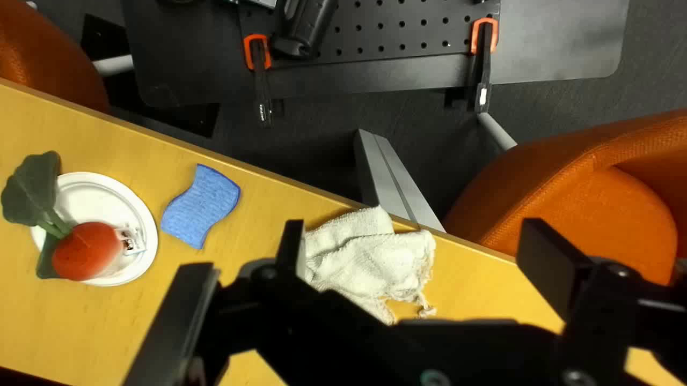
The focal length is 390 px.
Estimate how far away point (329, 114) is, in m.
1.256
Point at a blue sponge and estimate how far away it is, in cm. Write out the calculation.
Pixel: (202, 206)
Edges: (181, 194), (218, 221)
Apparent span = sqrt((218 - 181)^2 + (221 - 194)^2) = 46 px
Real span ≈ 6.1 cm
Distance = focal length * real span / apparent span = 390 * 6.1 / 46 = 51.7 cm
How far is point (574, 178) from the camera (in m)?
0.639
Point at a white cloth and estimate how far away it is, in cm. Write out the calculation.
Pixel: (371, 257)
Edges: (313, 230), (425, 285)
Apparent span = sqrt((425 - 313)^2 + (285 - 230)^2) = 125 px
Real span ≈ 18.1 cm
Distance = focal length * real span / apparent span = 390 * 18.1 / 125 = 56.5 cm
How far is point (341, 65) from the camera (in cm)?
48.4
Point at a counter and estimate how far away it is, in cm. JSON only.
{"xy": [257, 214], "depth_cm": 55.4}
